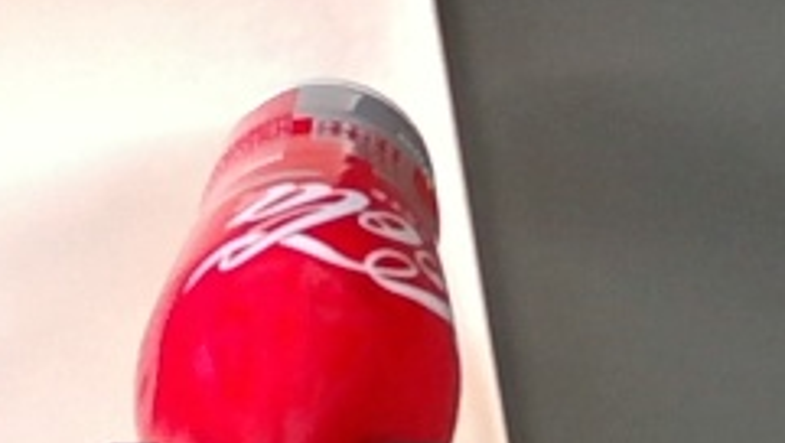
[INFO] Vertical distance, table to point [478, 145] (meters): 0.000
